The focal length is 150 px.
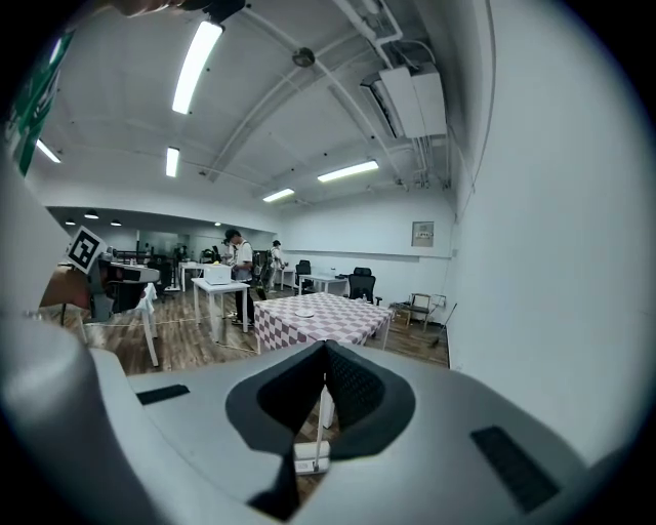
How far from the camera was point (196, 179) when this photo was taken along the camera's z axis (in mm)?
3275

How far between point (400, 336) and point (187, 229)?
6.507 meters

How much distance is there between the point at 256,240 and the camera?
5.369 metres

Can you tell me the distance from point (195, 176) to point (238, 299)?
3911 mm

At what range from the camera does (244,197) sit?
4.412 m

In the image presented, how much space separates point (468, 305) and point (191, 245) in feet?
22.128

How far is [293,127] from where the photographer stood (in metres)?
2.061

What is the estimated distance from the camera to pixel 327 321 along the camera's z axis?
1.133 m

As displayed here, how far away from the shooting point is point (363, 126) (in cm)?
193.5

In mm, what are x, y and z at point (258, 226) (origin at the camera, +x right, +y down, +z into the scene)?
(-2310, -1373, 4909)

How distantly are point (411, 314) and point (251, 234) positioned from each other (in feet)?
18.066

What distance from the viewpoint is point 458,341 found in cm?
131.9

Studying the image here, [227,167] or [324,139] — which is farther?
[227,167]

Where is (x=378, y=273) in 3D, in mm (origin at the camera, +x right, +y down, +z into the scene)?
(1224, 159, 3566)

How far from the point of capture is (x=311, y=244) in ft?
15.696

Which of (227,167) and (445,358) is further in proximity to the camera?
(227,167)

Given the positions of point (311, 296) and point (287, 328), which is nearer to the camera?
point (287, 328)

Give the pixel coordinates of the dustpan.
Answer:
[311,453]
